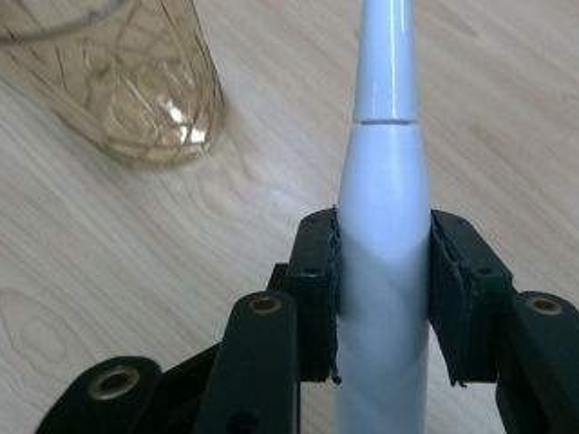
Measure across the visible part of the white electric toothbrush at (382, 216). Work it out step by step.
Physical size ≈ 2.1 cm
Edge pixels: (339, 216), (429, 217)
Size in the image = √((429 − 339)² + (217 − 216)²) = 90 px
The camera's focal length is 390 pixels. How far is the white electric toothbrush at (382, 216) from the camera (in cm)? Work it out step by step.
Distance from the camera = focal length × physical size / size in the image = 390 × 2.1 / 90 = 9.1 cm
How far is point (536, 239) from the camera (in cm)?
20.7
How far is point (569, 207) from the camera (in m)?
0.213
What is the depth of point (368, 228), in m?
0.088
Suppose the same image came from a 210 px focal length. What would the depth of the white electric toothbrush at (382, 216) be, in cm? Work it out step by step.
Distance from the camera = focal length × physical size / size in the image = 210 × 2.1 / 90 = 4.9 cm
